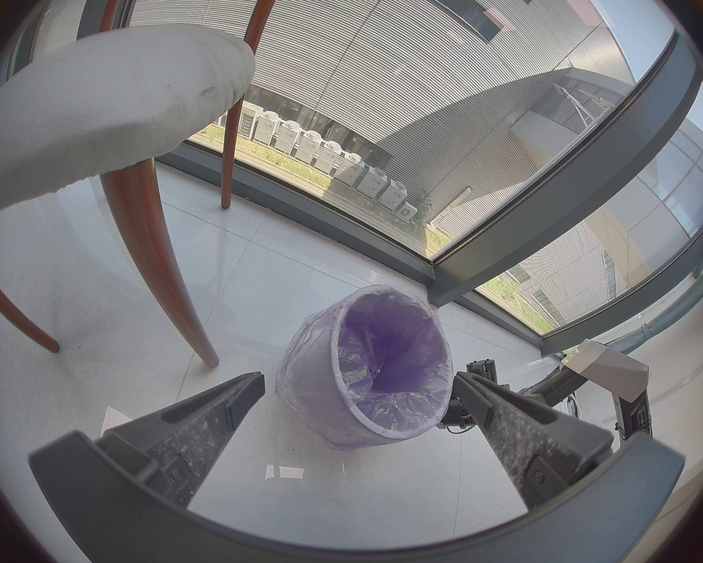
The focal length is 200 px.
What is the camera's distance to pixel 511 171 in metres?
0.452

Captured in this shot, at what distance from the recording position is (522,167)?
1.414 feet

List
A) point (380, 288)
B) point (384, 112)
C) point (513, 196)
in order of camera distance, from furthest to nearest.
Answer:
point (513, 196) > point (384, 112) > point (380, 288)

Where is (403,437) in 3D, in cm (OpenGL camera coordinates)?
(6.5, -19.4, -21.3)

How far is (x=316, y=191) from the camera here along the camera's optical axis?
0.620 m

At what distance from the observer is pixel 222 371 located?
1.115 ft

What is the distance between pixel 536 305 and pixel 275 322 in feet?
4.594

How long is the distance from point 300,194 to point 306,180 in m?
0.047

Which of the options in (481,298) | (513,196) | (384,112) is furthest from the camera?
(481,298)

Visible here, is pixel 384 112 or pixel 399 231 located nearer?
pixel 384 112

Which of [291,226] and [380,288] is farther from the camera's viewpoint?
[291,226]

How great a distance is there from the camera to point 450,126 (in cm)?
40.4

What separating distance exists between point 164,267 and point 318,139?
540mm

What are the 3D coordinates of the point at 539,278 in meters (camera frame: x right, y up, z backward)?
(0.954, 0.011, -0.807)

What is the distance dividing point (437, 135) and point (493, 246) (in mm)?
367

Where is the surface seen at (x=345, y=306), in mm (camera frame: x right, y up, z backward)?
(-8, -32, -261)

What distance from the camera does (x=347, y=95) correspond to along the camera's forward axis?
0.384 meters

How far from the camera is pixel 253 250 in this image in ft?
1.630

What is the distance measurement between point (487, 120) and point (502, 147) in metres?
0.089

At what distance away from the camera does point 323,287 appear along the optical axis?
21.90 inches

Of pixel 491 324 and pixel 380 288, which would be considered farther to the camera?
pixel 491 324

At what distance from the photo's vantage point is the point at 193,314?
169 mm

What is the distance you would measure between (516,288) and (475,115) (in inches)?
34.77
